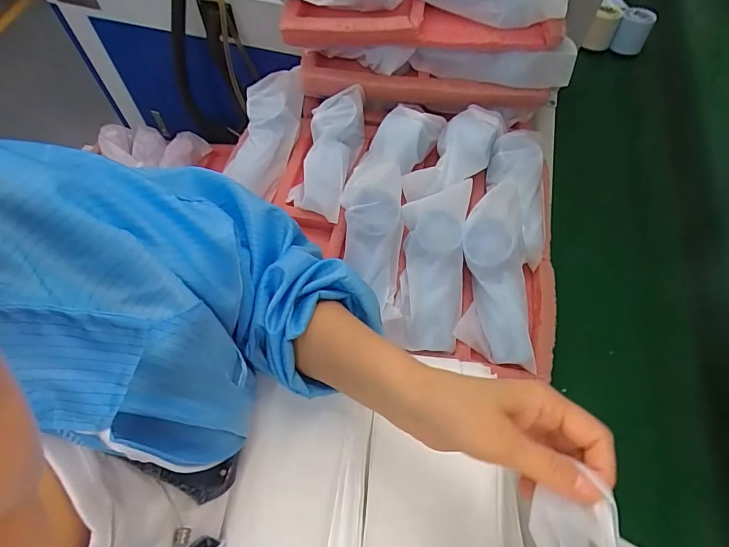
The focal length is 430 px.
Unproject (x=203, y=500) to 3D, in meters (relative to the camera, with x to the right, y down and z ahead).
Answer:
(-0.116, 0.164, 0.309)

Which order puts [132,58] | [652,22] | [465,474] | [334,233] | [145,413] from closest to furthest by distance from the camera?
[145,413] → [465,474] → [334,233] → [652,22] → [132,58]

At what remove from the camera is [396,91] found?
1.868 feet

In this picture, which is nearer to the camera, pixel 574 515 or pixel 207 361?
pixel 574 515

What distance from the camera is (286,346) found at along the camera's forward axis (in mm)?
347

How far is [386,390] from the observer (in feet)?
0.96

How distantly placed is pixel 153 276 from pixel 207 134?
937 mm

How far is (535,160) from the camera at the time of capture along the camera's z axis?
0.54 m

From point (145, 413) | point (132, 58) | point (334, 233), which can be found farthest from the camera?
point (132, 58)

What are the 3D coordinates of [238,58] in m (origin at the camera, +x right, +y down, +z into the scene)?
(-0.265, -0.453, 0.901)

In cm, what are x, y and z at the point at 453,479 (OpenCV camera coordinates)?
(7.8, 18.0, 37.2)

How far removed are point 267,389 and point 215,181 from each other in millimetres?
207

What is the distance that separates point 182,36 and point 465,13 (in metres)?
0.66

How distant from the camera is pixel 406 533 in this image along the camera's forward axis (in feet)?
1.20

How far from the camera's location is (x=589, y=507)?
24.2 centimetres

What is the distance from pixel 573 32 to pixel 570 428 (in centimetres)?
46.0

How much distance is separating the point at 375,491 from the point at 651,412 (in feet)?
1.30

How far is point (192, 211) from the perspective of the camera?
0.939 ft

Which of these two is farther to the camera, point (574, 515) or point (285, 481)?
point (285, 481)

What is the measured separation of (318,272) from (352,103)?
28.5 centimetres

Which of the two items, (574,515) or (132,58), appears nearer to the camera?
(574,515)

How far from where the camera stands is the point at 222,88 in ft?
3.09

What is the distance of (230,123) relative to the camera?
100.4 cm
